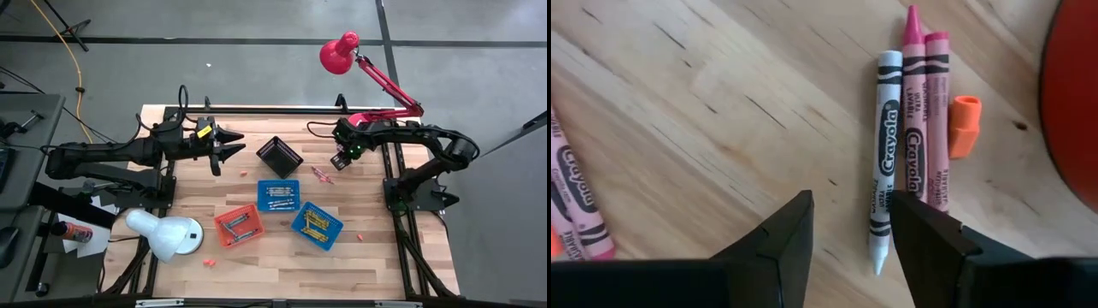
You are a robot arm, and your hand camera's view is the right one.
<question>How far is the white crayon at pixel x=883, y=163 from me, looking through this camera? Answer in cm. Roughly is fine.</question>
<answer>11 cm.</answer>
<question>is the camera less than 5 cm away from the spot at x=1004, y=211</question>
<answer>No.</answer>
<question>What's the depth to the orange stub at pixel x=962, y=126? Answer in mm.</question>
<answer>I'd estimate 106 mm.</answer>
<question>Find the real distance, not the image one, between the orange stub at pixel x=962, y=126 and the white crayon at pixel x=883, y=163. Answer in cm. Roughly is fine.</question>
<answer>The distance is about 3 cm.</answer>
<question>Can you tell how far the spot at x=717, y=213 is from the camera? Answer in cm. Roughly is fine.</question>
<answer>12 cm, roughly.</answer>
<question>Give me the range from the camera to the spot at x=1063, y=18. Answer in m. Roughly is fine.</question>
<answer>0.10 m, roughly.</answer>
